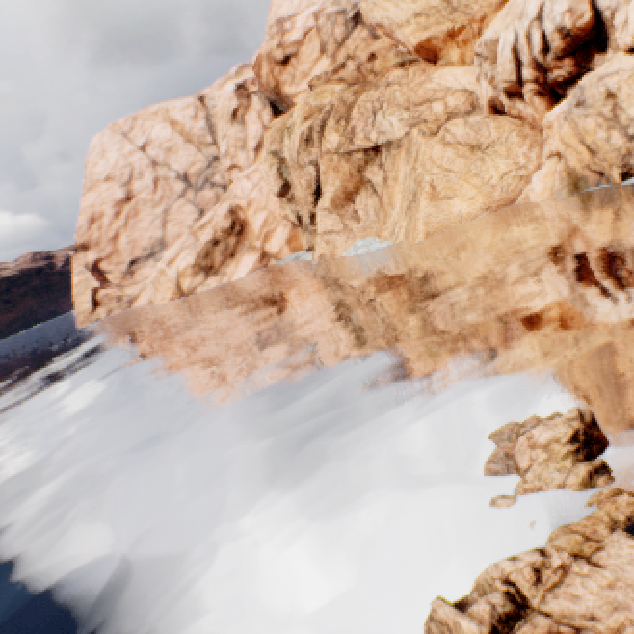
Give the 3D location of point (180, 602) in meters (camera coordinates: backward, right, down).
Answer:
(-13.21, -2.59, 5.55)

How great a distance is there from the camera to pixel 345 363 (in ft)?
76.9

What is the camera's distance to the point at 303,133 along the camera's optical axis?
57217 millimetres

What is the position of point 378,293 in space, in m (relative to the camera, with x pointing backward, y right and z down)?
(-32.38, 3.40, -1.33)

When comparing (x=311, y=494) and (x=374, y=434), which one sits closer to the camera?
(x=311, y=494)

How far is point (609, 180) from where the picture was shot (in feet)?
113

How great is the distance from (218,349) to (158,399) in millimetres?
6127

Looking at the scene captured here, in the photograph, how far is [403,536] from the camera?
1183 centimetres

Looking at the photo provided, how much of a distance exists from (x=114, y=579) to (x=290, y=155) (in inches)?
1889

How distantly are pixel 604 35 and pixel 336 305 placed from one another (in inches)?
1062

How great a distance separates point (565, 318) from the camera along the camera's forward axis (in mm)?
18233

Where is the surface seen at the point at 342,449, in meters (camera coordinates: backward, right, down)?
(-16.50, 0.76, 3.39)

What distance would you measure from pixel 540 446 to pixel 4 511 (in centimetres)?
1989

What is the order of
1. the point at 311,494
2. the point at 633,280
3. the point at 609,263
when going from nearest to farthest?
1. the point at 311,494
2. the point at 633,280
3. the point at 609,263

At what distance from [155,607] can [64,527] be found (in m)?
7.72

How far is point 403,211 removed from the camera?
4771 centimetres

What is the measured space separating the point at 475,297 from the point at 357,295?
1064 cm

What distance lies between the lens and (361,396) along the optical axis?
772 inches

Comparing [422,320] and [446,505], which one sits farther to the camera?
[422,320]

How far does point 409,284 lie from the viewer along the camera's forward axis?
31.5 metres

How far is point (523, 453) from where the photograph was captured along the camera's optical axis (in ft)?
38.7

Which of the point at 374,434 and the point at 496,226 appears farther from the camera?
the point at 496,226

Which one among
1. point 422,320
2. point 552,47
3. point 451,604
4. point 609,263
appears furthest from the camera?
point 552,47
